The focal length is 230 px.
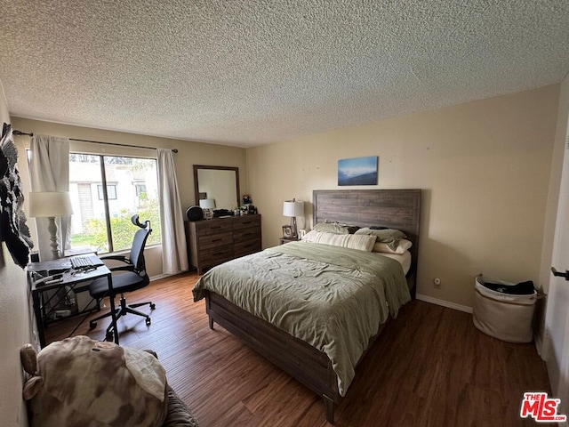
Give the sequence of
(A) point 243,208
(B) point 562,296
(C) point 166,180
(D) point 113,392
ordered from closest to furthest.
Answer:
(D) point 113,392 < (B) point 562,296 < (C) point 166,180 < (A) point 243,208

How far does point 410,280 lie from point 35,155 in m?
4.79

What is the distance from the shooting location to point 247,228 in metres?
4.71

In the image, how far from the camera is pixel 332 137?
3.67 meters

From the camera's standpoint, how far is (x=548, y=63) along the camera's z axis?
173 centimetres

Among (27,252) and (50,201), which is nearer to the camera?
(27,252)

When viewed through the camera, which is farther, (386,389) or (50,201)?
(50,201)

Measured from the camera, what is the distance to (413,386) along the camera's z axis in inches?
68.0

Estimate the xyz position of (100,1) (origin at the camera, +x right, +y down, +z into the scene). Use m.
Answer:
(-0.87, -1.00, 1.10)

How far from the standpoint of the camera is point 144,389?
0.99 metres

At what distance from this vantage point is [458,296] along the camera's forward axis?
2.75m

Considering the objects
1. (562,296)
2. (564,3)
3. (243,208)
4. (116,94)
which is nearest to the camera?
(564,3)

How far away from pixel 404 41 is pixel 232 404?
267 cm

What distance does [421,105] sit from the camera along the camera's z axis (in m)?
2.61

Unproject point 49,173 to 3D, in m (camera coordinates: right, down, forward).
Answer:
(-2.86, -0.48, 2.83)

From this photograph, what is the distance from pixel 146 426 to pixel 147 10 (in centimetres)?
188

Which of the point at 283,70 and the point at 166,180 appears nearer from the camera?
the point at 283,70

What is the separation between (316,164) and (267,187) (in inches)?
51.0

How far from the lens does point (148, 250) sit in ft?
12.6

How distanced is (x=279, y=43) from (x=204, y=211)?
3.36 meters

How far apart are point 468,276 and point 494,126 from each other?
5.37 feet

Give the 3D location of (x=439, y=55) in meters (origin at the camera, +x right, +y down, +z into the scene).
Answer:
(1.07, -1.09, 1.60)

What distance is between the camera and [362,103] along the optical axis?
2516 millimetres
